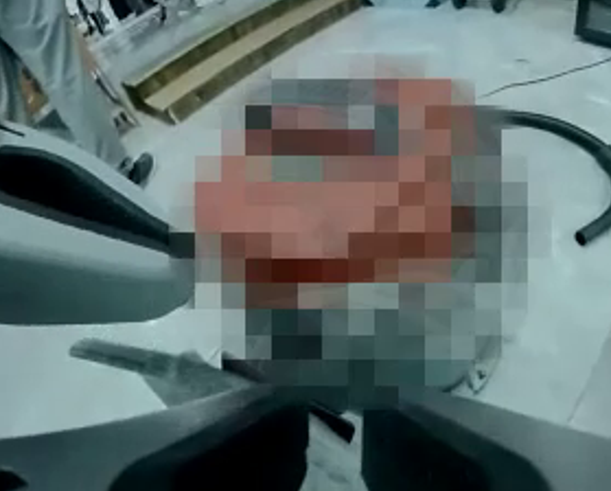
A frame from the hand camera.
[request] Need the camera-distance difference: the spot at pixel (509, 150) minus the spot at pixel (581, 257).
[reply] Around 21.3 centimetres deeper.
[request] how far away is the spot at pixel (305, 3) from the camera in this shot
[reply] Maybe 184.9 centimetres.
[request] I want to know how far the spot at pixel (607, 198) is from the camera.
[reply] That's 55.2 centimetres.
[request] What's the camera depth reading for the spot at pixel (176, 90)?
[reply] It's roughly 151.0 centimetres from the lens.
